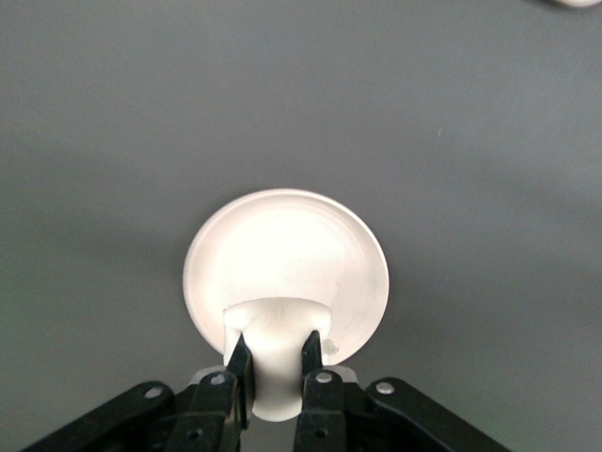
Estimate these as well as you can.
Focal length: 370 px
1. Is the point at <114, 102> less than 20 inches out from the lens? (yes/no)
Yes.
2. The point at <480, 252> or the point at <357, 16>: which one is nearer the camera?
The point at <357, 16>.
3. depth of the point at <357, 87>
12.8 inches.
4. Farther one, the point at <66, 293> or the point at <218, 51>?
The point at <66, 293>.
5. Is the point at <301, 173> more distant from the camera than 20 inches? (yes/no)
No.
